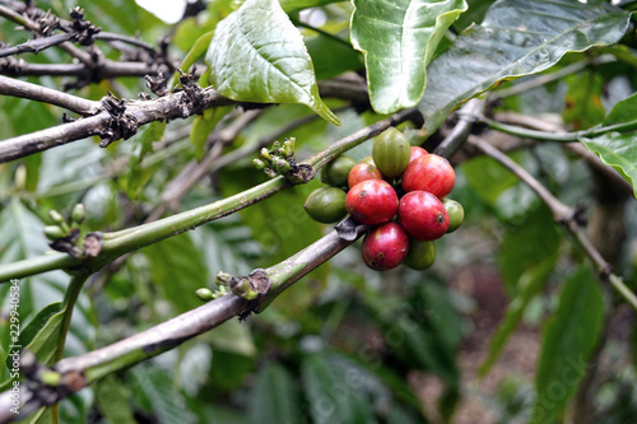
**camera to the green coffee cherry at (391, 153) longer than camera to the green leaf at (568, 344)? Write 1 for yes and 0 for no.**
0

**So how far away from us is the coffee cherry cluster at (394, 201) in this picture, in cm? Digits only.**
19.2

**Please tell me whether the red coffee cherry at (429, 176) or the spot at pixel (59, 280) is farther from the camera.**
spot at pixel (59, 280)

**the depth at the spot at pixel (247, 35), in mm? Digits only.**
203

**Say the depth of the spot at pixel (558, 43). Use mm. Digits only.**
224

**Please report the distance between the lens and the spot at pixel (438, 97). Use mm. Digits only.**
210

